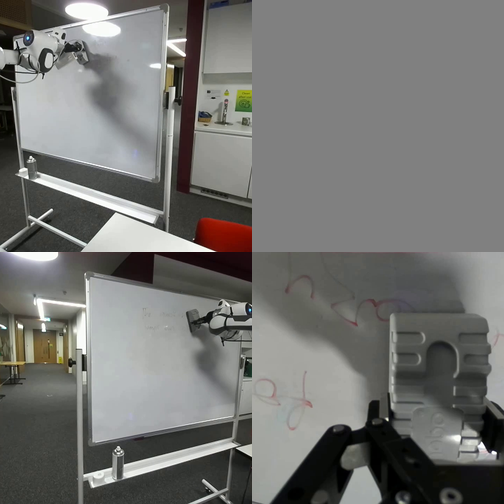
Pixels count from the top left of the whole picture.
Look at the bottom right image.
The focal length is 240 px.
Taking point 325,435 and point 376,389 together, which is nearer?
point 325,435

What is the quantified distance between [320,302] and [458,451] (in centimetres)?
13.9

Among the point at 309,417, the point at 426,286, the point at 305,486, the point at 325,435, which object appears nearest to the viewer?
the point at 305,486

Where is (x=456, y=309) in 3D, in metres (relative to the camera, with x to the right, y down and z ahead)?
(0.058, -0.051, 0.176)

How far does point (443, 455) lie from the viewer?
0.148 metres

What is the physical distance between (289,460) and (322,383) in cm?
8.5

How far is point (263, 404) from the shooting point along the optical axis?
20.5 cm

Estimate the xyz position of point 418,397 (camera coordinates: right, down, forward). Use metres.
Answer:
(0.024, 0.011, 0.141)

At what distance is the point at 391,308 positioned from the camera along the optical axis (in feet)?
0.578

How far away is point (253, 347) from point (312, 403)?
0.063 metres

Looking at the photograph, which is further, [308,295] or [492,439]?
[308,295]

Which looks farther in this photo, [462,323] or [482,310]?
[482,310]

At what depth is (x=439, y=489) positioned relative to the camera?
74mm

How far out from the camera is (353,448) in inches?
4.46

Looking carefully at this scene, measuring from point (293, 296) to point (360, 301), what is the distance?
0.047 metres

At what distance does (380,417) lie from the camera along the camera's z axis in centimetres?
13.1

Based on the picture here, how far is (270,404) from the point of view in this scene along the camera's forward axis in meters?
0.205

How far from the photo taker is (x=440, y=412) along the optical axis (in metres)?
0.142

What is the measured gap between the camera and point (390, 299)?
174mm

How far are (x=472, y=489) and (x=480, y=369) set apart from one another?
0.250 feet

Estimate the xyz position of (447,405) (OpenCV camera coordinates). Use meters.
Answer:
(0.041, 0.016, 0.142)

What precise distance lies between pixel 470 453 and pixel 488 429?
0.80 inches

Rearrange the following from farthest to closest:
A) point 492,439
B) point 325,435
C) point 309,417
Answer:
1. point 309,417
2. point 492,439
3. point 325,435
